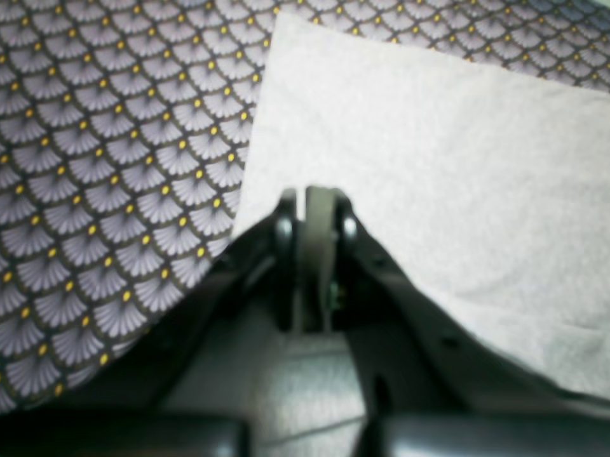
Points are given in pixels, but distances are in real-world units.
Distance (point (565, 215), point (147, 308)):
339 millimeters.
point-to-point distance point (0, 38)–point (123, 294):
249 millimeters.
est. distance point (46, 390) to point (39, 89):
225 millimeters.
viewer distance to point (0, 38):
286 millimeters.
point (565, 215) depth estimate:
291 millimeters.
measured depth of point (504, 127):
313 millimeters.
